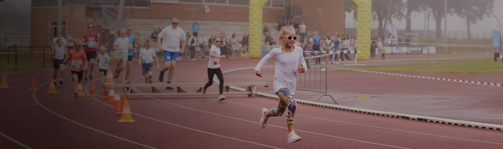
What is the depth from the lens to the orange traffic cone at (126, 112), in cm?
901.6
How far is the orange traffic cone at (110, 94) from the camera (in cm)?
1173.4
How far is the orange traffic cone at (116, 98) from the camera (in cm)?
1076.6
